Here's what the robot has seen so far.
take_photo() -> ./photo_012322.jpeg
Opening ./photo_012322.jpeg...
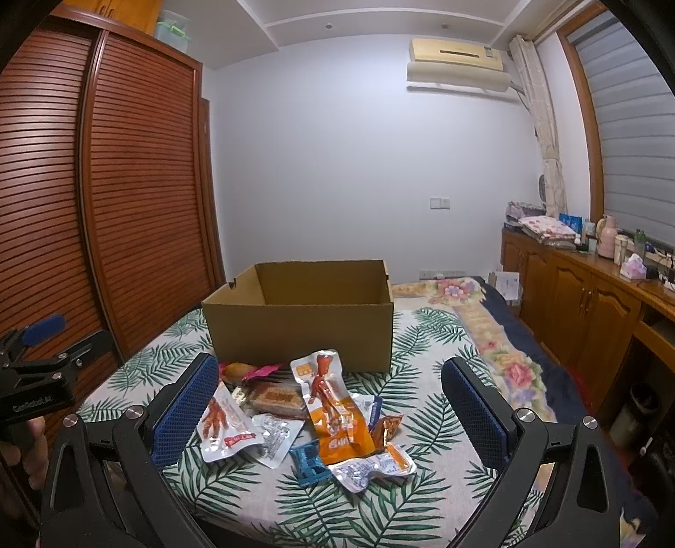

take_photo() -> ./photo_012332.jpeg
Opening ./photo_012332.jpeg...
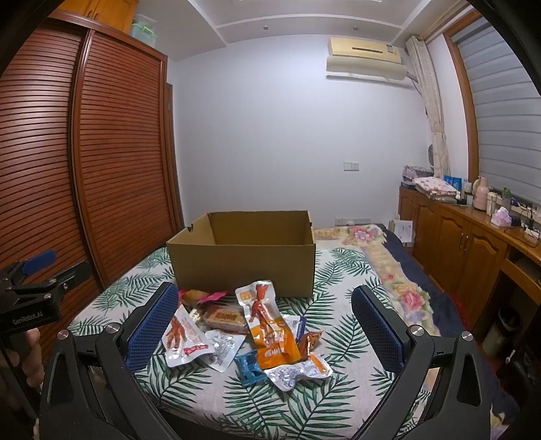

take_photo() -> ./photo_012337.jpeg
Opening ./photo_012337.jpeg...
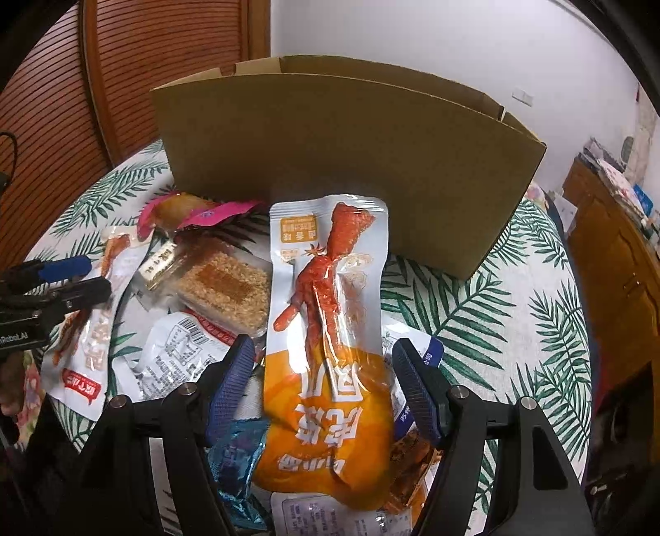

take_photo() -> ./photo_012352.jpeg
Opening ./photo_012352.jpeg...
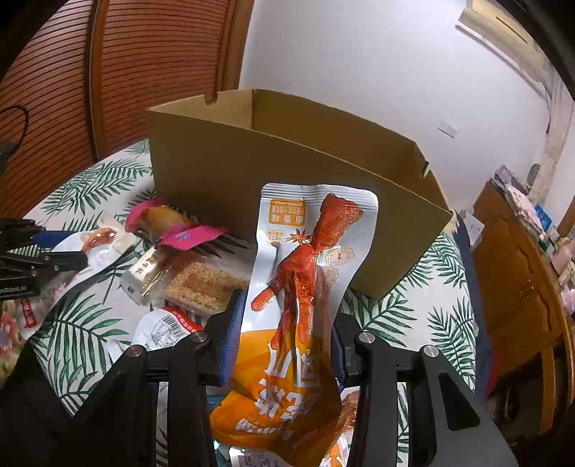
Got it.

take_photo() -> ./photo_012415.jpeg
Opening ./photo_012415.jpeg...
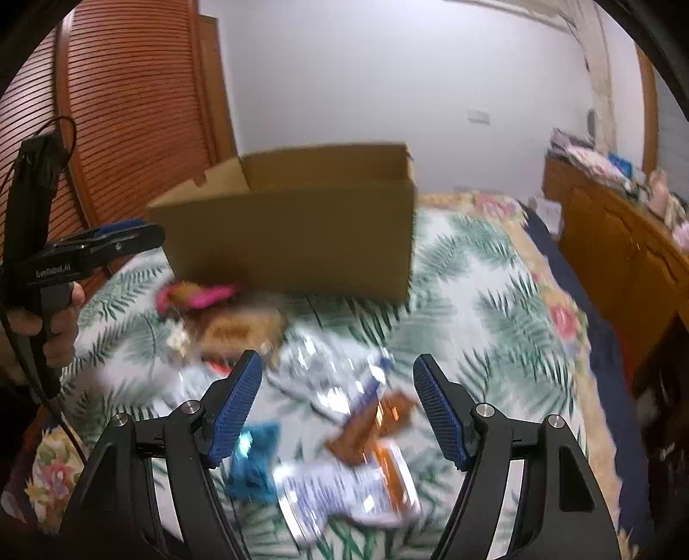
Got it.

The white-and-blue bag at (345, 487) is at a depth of one hundred twenty-one millimetres.
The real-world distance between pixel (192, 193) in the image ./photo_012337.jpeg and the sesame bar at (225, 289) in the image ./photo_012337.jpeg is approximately one hundred fifty-eight millimetres.
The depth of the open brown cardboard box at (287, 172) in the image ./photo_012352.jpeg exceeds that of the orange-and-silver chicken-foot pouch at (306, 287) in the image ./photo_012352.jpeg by fifty-seven millimetres.
